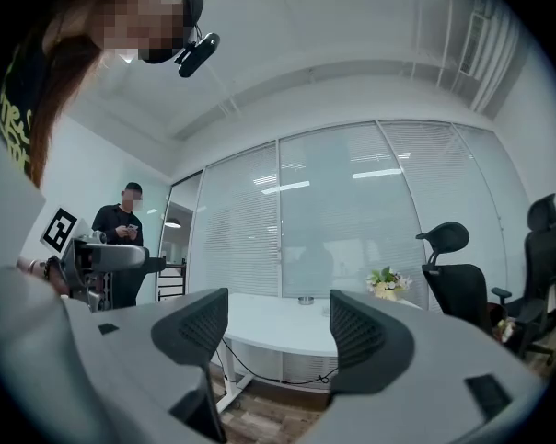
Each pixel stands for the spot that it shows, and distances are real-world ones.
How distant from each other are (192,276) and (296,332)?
1.357 m

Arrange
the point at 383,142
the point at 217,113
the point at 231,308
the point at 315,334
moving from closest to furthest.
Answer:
the point at 315,334
the point at 231,308
the point at 383,142
the point at 217,113

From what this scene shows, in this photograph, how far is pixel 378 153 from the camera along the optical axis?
0.988 meters

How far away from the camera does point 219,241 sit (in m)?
1.314

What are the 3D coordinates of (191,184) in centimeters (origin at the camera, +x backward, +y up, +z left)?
(-193.0, 59.7, 136.2)

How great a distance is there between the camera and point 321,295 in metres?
0.880

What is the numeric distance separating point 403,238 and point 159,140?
3777mm

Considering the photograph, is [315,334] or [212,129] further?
[212,129]

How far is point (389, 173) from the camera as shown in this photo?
91.8 centimetres

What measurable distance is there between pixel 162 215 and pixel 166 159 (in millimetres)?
1150

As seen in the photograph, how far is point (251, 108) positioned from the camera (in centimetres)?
183.9

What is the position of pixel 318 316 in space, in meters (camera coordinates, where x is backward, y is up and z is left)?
(-0.561, -0.445, -0.189)

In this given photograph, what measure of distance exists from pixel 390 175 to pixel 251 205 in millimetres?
1244

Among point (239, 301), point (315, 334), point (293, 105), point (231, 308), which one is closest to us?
point (315, 334)

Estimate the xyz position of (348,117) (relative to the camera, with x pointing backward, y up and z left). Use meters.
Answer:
(-1.186, 1.126, -0.752)

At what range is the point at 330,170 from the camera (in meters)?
1.114

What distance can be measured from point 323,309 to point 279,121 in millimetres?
1930

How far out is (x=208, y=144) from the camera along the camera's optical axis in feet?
6.391

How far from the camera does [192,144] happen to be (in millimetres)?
2198

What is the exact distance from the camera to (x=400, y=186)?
860 mm

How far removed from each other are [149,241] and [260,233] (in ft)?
6.119

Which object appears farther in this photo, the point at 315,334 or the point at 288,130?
the point at 288,130

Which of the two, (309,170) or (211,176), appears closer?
(309,170)
